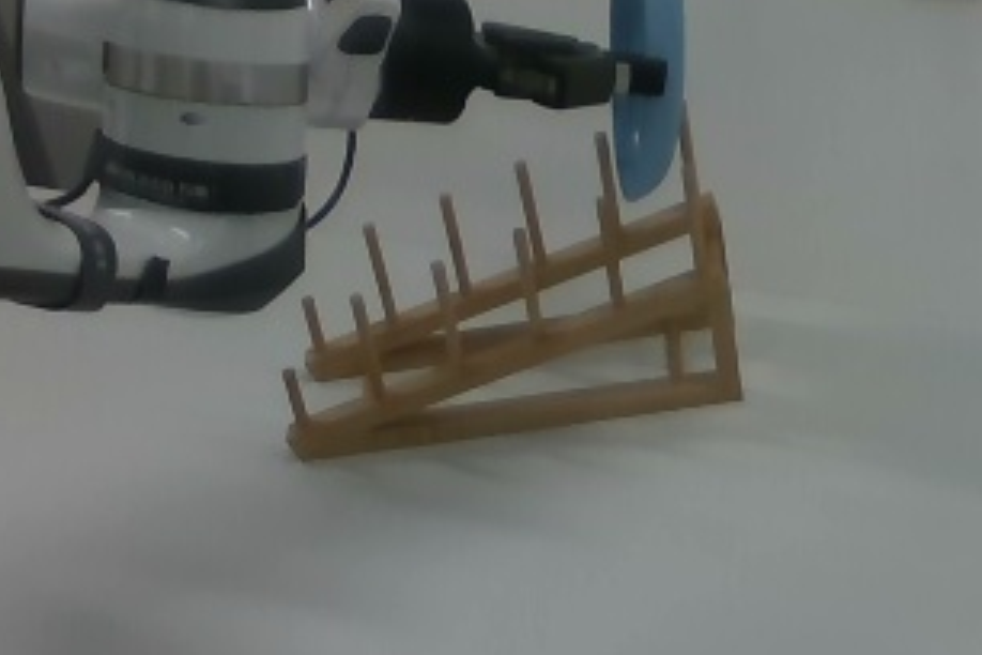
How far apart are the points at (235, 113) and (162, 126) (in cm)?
3.5
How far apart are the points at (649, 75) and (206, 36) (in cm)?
30.7
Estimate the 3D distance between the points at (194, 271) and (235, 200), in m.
0.039
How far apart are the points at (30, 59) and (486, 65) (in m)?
0.239
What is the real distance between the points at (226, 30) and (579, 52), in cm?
25.6
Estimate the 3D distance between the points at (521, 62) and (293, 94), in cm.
16.6
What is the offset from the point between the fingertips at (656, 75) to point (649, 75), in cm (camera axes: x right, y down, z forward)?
-0.4, 0.3, -1.7
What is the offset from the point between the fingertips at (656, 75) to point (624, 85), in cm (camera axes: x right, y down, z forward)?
-1.8, 0.9, -2.4
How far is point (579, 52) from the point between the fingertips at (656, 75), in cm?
6.2
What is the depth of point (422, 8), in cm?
105.8
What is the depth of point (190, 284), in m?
0.927
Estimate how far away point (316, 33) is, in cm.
101.4
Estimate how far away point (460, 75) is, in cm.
106.5
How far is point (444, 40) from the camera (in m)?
1.058
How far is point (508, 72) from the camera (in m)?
1.074
